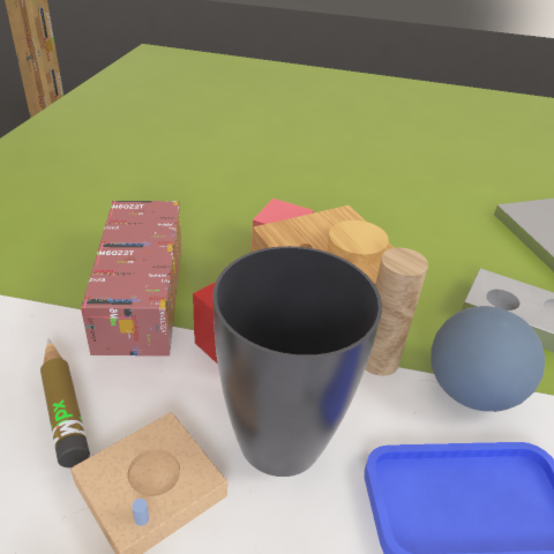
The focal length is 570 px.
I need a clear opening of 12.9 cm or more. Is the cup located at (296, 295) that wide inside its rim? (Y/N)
N

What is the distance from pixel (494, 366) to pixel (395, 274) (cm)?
7.8

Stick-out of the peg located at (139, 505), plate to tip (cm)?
1.3

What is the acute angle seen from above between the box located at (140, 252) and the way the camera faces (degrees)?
7

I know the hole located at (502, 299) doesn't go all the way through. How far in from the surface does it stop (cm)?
1.1

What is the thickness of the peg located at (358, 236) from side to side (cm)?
4.2

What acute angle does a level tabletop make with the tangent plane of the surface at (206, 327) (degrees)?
90

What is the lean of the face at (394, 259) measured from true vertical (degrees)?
90

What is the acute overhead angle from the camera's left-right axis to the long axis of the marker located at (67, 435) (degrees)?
65

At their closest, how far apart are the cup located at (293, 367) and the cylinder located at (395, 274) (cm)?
4.6

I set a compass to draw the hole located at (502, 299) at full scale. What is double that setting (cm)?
2.5

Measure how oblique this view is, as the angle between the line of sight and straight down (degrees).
51

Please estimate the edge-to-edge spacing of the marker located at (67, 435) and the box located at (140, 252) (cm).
1.8

